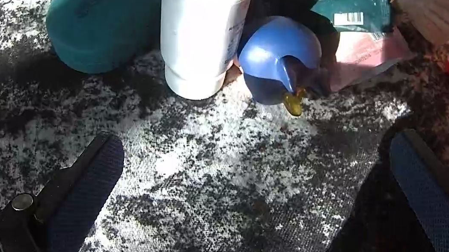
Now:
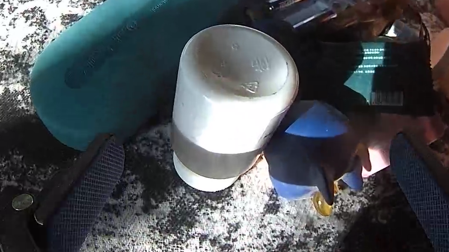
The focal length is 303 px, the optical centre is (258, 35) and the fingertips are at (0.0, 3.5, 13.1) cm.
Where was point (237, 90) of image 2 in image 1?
out of view
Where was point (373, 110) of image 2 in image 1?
[336, 30]
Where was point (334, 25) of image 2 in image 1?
out of view
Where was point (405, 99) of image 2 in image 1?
[366, 19]
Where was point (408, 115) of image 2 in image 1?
[369, 34]
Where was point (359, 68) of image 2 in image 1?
out of view
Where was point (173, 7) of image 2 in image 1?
out of view
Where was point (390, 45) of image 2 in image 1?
out of view
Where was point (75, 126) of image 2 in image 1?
[84, 48]
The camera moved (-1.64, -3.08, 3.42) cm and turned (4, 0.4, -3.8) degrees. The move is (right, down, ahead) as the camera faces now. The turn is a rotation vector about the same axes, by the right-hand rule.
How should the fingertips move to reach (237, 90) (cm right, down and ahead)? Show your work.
Match in image 1: out of view, so can't triangulate
Depth ≈ 9.4 cm
Right of the camera = (x − centre x) × depth ÷ focal length = (237 − 258) × 9.4 ÷ 303 = -0.7 cm
Down from the camera = (y − centre y) × depth ÷ focal length = (90 − 35) × 9.4 ÷ 303 = 1.7 cm
Offset = (right, down, depth) − fingertips = (-0.7, 1.7, 9.4) − (0.0, 3.5, 13.1) = (-0.7, -1.8, -3.7) cm
Between the fingers? no
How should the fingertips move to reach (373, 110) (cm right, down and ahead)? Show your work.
Match in image 1: (336, 30)
Lens distortion: too large to triangulate
Depth ≈ 16.6 cm
Right of the camera ≈ 6.8 cm
Down from the camera ≈ 4.4 cm
Offset = (right, down, depth) − fingertips = (6.8, 4.4, 16.6) − (0.0, 3.5, 13.1) = (6.8, 0.9, 3.5) cm
Between the fingers? no
